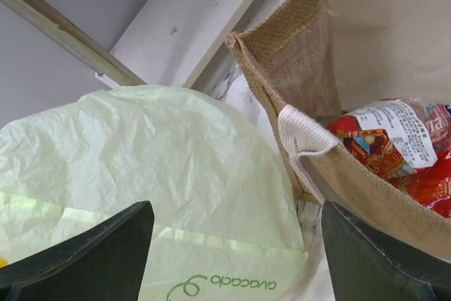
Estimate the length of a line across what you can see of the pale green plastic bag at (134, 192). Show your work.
Physical size ≈ 30.1 cm
Endpoints: (2, 130), (298, 270)
Size in pixels = √((298 − 2)² + (270 − 130)²) = 327 px
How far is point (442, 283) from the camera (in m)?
0.067
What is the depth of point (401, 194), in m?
0.161
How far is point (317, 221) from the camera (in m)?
0.436
